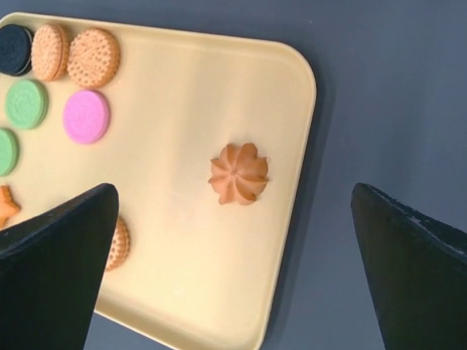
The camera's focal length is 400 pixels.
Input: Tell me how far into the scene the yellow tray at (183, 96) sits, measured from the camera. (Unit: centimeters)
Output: roughly 29.3 centimeters
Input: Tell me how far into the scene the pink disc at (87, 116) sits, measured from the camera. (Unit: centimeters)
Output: roughly 31.6 centimeters
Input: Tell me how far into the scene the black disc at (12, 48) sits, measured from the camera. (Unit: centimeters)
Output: roughly 34.3 centimeters
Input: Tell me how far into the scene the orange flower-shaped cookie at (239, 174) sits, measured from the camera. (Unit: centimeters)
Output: roughly 26.4 centimeters
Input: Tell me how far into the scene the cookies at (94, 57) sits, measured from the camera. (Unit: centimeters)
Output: roughly 31.0 centimeters
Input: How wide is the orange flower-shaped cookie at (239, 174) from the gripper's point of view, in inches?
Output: roughly 1.5 inches
